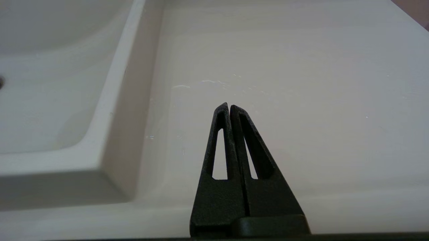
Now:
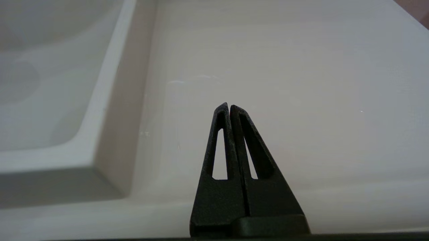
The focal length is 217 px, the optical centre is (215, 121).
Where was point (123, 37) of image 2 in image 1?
[129, 44]
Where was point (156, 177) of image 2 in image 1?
[160, 180]
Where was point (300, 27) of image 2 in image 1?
[303, 33]
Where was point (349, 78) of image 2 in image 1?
[352, 83]
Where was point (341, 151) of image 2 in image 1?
[343, 156]
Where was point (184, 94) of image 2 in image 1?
[188, 98]
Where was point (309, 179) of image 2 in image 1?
[311, 184]
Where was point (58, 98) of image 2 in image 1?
[65, 101]
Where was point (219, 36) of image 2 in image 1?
[223, 42]
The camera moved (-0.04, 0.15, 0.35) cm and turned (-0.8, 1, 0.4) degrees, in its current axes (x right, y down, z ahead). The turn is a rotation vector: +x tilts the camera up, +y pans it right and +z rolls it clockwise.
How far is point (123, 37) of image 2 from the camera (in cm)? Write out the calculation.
Match in image 1: (129, 44)
Lens distortion: small
With the camera's turn undone = (129, 44) rotated by (0.8, -1, -0.4) degrees = (124, 41)
Parallax in y = 41 - 37 = 4 px, too small to triangulate
Depth ~ 19.9 cm
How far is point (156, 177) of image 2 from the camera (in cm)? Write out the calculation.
Match in image 1: (160, 180)
Lens distortion: small
With the camera's turn undone = (160, 180) rotated by (0.8, -1, -0.4) degrees = (157, 177)
Parallax in x = 157 - 156 = 1 px, too small to triangulate
Depth ~ 19.0 cm
